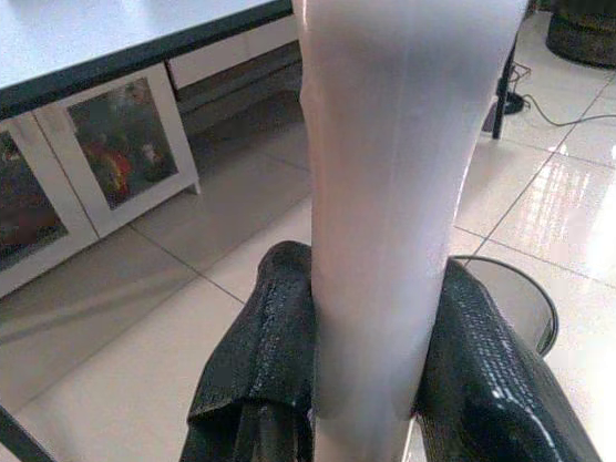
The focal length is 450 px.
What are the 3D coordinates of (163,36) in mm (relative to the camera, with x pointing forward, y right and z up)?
(455, -145, 196)

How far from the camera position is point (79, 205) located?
3.747 feet

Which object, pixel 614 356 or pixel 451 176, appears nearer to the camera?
pixel 451 176

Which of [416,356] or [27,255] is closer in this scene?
[416,356]

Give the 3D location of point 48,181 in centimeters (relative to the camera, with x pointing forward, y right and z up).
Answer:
(109.8, -62.2, 12.0)

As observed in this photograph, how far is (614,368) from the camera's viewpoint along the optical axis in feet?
2.751

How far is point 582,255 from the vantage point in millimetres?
1051

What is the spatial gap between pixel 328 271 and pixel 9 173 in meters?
1.221

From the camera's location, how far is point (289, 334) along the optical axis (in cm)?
6.1

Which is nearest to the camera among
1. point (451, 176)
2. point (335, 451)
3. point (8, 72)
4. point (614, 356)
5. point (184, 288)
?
point (451, 176)

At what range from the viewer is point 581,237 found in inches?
43.13

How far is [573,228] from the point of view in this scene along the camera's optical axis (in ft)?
3.680

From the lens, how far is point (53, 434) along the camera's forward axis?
2.754 feet

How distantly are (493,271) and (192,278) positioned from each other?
0.695 metres

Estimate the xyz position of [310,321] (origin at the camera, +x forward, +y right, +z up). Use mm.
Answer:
(65, 0, -13)

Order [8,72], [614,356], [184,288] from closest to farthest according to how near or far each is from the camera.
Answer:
[8,72] < [614,356] < [184,288]

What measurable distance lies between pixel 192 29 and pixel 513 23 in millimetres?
475

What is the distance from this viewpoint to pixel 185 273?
1122mm

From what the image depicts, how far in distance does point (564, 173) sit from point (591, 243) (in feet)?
1.012

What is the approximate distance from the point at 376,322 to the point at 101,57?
44.4 centimetres

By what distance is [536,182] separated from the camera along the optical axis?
1.285 metres

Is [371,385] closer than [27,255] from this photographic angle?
Yes
